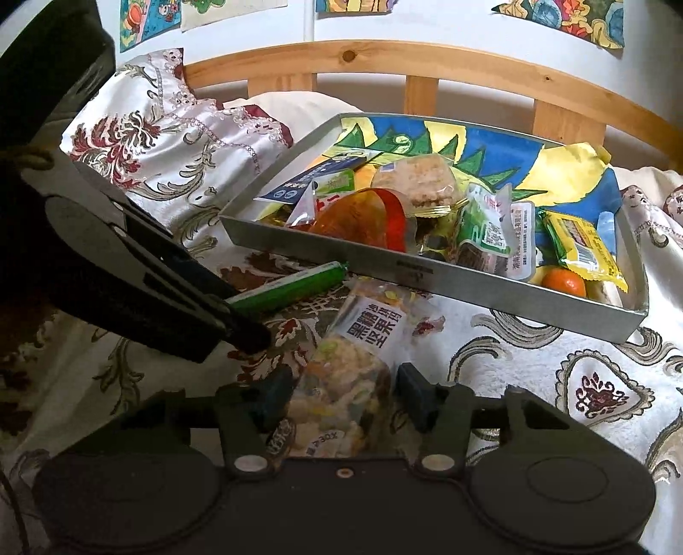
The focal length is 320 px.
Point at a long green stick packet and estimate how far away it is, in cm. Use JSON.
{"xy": [290, 286], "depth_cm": 20.0}
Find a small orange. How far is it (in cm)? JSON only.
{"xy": [564, 282], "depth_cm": 16.8}
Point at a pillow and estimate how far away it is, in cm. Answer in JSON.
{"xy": [162, 141], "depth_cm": 32.2}
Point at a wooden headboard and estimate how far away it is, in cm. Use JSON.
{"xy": [384, 64], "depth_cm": 35.9}
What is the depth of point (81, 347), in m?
0.17
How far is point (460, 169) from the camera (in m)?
0.32
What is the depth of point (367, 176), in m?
0.33
